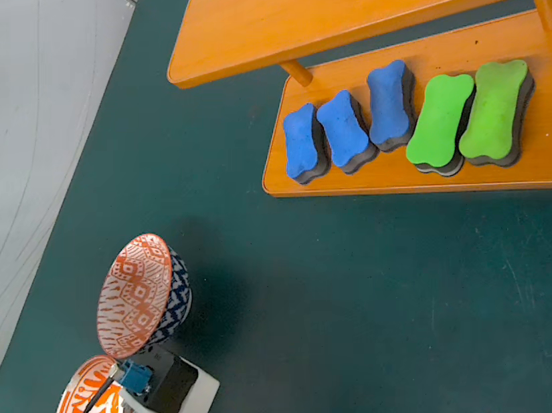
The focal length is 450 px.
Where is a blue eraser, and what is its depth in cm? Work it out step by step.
Position in the image: (389, 79)
Edge pixels: (390, 64), (393, 150)
Apparent span = sqrt((393 - 390)^2 + (150 - 64)^2) = 86 px
Real span ≈ 7.1 cm
Depth = focal length * real span / apparent span = 450 * 7.1 / 86 = 37.2 cm
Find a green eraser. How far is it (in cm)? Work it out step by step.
Position in the image: (505, 85)
Edge pixels: (486, 163), (507, 62)
Apparent span = sqrt((507 - 486)^2 + (163 - 62)^2) = 103 px
Real span ≈ 7.4 cm
Depth = focal length * real span / apparent span = 450 * 7.4 / 103 = 32.3 cm
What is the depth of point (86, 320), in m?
0.587
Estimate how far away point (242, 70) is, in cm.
32.8
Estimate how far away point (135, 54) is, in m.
0.782
